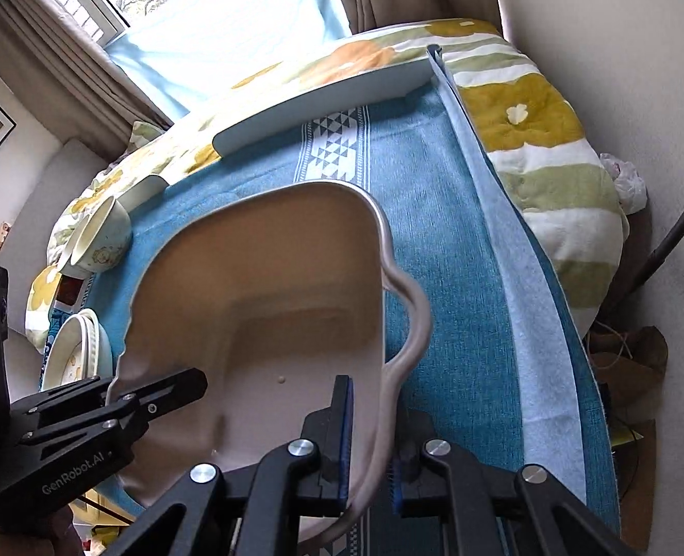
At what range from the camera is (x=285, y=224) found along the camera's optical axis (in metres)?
0.146

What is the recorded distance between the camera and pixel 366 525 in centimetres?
11.6

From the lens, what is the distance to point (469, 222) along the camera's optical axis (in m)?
0.177

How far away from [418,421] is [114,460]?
0.368ft

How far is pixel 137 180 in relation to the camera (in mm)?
964

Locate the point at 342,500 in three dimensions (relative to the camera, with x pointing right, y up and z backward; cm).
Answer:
(-0.1, -5.2, -6.1)

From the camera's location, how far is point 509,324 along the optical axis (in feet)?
0.457

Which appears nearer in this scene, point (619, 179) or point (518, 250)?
point (518, 250)

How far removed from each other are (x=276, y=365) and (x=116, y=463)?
0.098 metres

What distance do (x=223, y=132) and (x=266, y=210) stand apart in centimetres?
24.1

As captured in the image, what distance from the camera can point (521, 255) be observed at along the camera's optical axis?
12.0cm

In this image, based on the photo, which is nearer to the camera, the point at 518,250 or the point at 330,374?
the point at 518,250

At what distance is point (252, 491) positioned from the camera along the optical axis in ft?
0.192

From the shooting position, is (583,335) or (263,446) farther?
(583,335)

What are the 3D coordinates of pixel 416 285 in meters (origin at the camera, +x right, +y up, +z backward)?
(0.021, -0.002, -0.087)

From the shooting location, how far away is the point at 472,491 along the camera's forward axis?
54mm

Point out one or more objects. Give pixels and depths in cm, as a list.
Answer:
- dish (282, 315): 17.3 cm
- looped handle (415, 332): 8.2 cm
- flowered quilt (534, 124): 40.8 cm
- cloth (333, 150): 26.7 cm

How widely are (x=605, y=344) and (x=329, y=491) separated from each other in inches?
22.74
